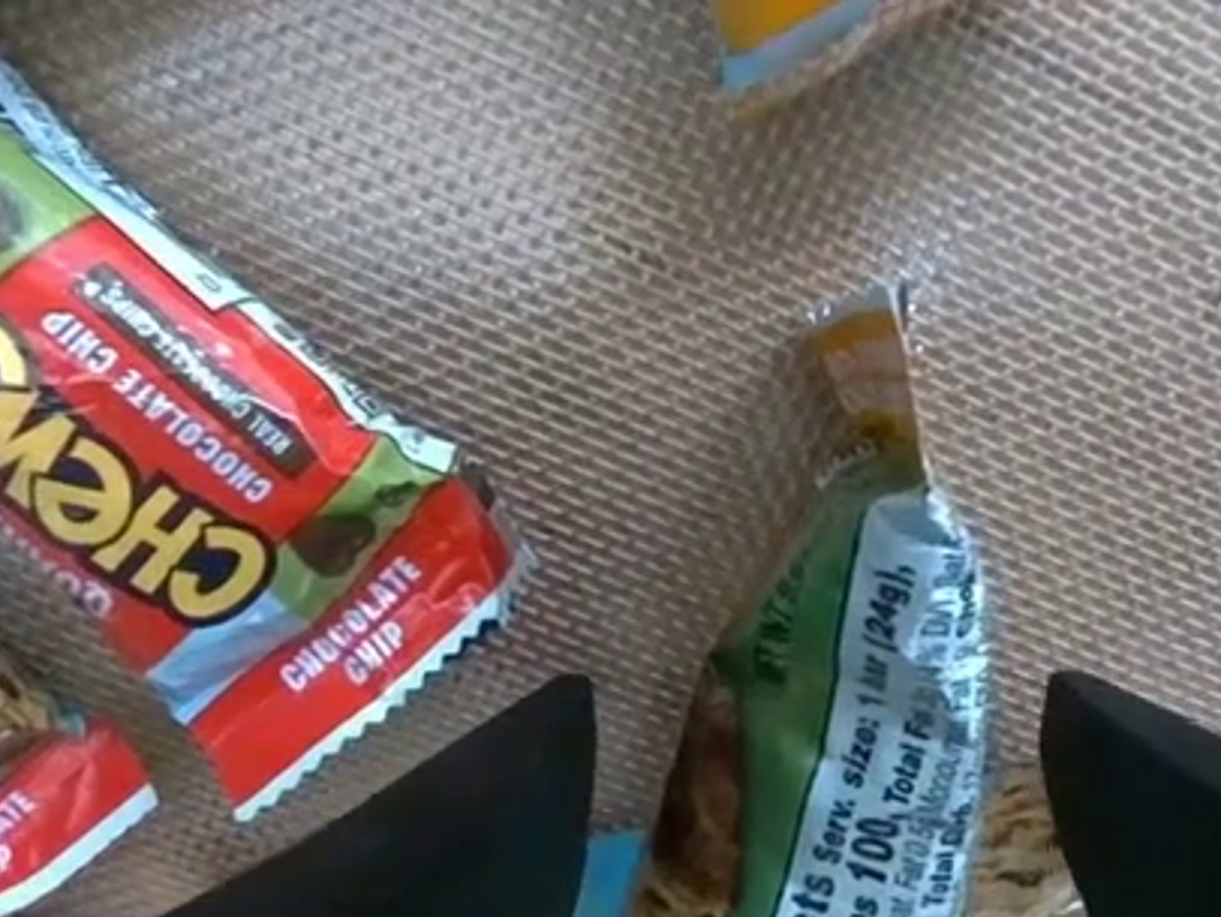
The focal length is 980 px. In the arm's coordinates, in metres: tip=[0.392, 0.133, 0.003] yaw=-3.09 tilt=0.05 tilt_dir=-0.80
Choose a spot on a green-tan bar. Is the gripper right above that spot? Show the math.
Green-tan bar: pixel (861, 789)
Spot straight below the gripper: (819, 712)
Gap right in the picture ≈ 0.002 m
Gap up in the picture ≈ 0.005 m, after correcting for the viewing angle (in raw pixels, the point is below the landing spot)
Picture right, in the arm's axes = (cos(yaw), sin(yaw)) = (cos(-3.09), sin(-3.09)) = (-0.999, -0.052)
Picture up, in the arm's axes = (-sin(yaw), cos(yaw)) = (0.052, -0.999)
Move = gap right × picture right + gap up × picture up = 0.002 × (-0.999, -0.052) + 0.005 × (0.052, -0.999) = (-0.002, -0.005) m
New position = tip + move = (0.392, 0.133) + (-0.002, -0.005) = (0.390, 0.128) m
Distance to move = √((-0.002)² + (-0.005)²) = 0.005 m
Lined up (within 0.02 m)? 0.005 < 0.02, so yes
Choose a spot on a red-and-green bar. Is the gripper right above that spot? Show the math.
Red-and-green bar: pixel (175, 485)
Spot straight below the gripper: (819, 712)
Gap right in the picture ≈ -0.062 m
Gap up in the picture ≈ 0.028 m
Picture right, in the arm's axes = (cos(yaw), sin(yaw)) = (cos(-3.09), sin(-3.09)) = (-0.999, -0.052)
Picture up, in the arm's axes = (-sin(yaw), cos(yaw)) = (0.052, -0.999)
Move = gap right × picture right + gap up × picture up = -0.062 × (-0.999, -0.052) + 0.028 × (0.052, -0.999) = (0.063, -0.025) m
New position = tip + move = (0.392, 0.133) + (0.063, -0.025) = (0.455, 0.108) m
Distance to move = √(0.063² + (-0.025)²) = 0.068 m
Lined up (within 0.02 m)? 0.068 ≥ 0.02, so no
